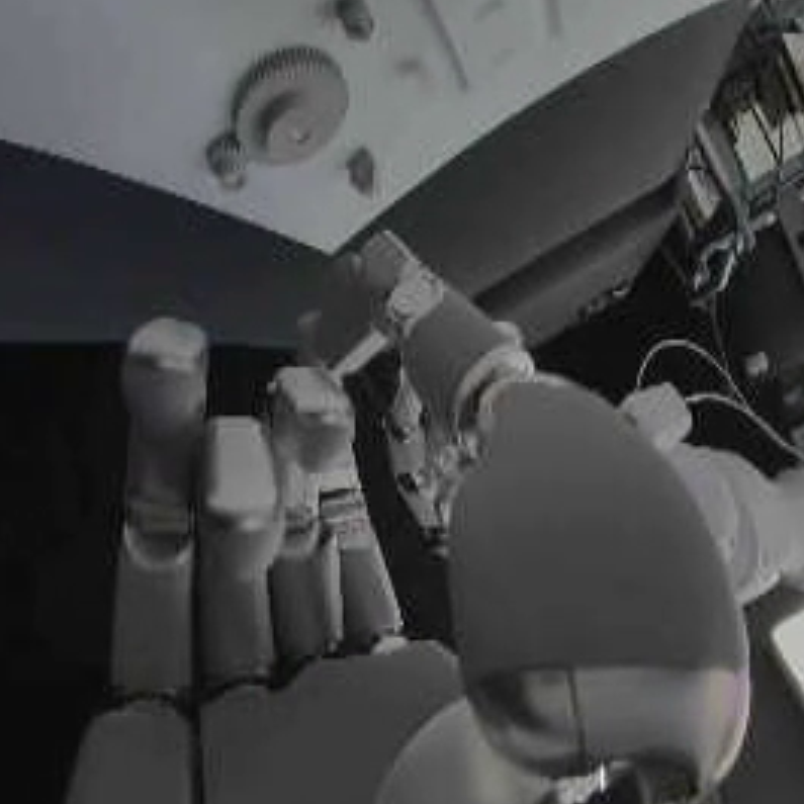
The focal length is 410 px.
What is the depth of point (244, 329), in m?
0.43
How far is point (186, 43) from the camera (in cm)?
13.0
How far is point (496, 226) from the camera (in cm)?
49.1
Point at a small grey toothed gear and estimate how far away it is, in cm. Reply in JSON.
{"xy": [289, 107], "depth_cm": 17.0}
